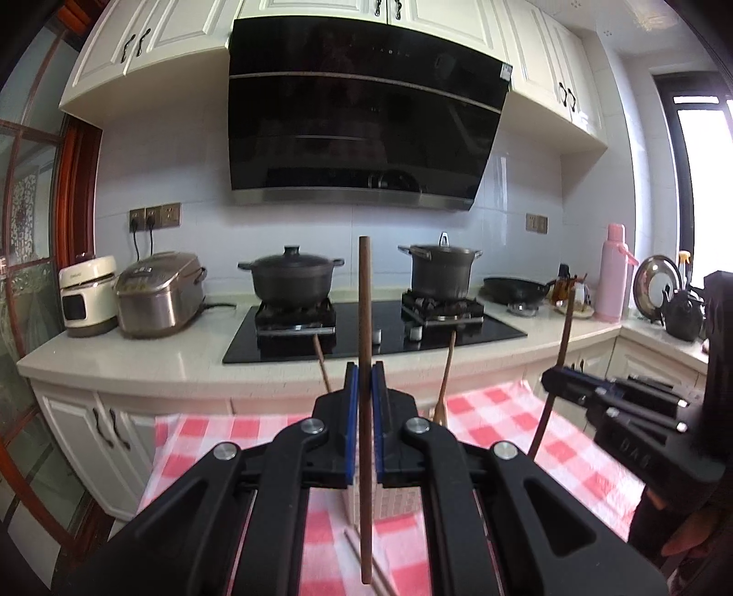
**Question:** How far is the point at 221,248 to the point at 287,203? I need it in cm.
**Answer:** 29.7cm

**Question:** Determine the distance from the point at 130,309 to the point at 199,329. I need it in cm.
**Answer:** 22.1cm

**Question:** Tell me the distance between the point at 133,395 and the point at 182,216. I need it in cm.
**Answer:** 71.3cm

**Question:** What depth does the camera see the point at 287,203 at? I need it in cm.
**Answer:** 96.8cm

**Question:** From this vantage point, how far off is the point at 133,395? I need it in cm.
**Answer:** 43.8cm

